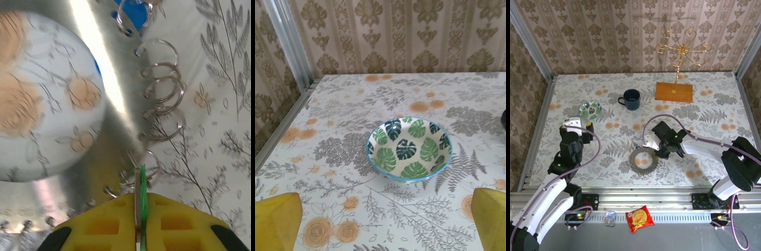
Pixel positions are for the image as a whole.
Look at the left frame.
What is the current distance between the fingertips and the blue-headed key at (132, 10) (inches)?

4.0

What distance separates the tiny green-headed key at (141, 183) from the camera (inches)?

3.0

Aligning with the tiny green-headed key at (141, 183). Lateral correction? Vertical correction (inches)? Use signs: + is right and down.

(0.0, -0.8)

